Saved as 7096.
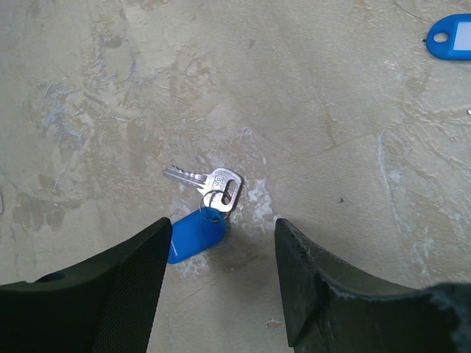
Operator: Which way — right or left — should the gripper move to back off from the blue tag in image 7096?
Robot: left
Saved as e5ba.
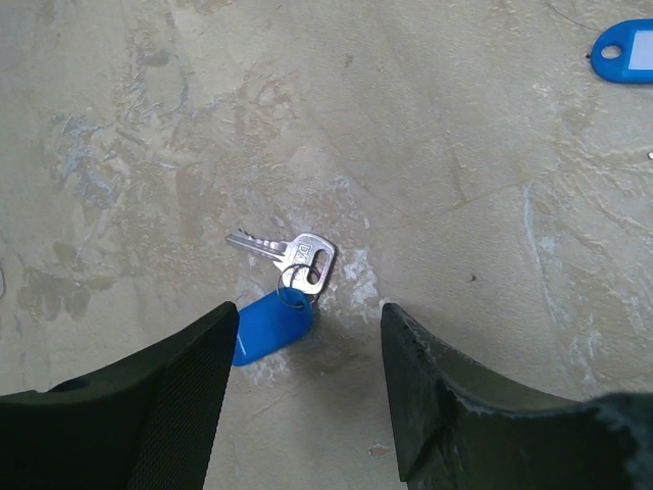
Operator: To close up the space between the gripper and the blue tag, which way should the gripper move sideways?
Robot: right
